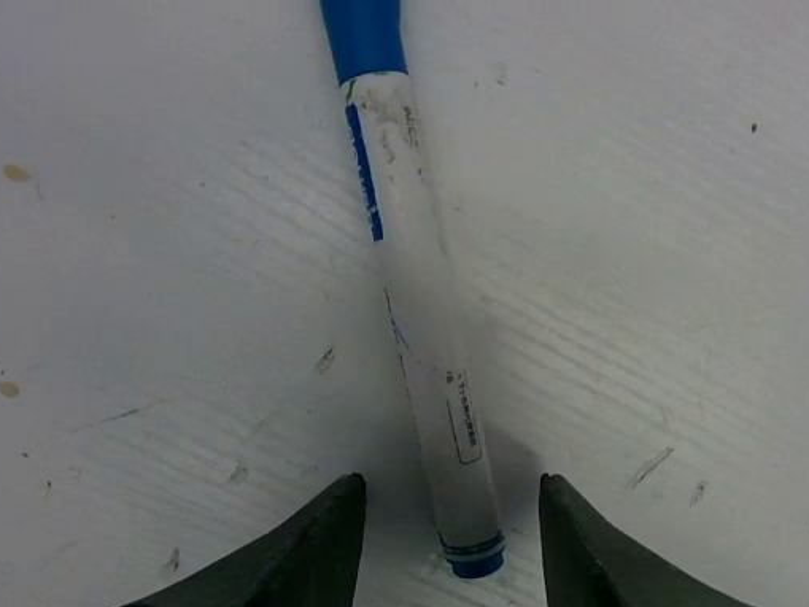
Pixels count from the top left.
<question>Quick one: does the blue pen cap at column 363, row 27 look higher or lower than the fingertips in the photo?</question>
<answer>higher</answer>
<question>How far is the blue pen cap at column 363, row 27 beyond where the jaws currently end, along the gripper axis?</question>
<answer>5.5 cm</answer>
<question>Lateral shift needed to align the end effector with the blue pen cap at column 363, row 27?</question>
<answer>1.8 cm to the left</answer>
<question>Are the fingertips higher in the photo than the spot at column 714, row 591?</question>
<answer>yes</answer>
